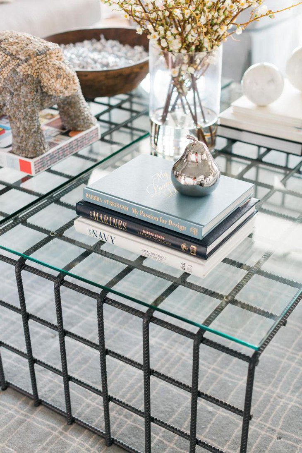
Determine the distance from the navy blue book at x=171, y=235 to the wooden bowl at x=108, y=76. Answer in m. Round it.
0.8 m
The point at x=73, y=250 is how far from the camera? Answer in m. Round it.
1.9 m
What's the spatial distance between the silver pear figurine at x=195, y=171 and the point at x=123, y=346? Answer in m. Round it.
0.7 m
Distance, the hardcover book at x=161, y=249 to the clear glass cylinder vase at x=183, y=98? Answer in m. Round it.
0.6 m
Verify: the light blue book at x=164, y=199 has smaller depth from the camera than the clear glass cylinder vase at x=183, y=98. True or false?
true
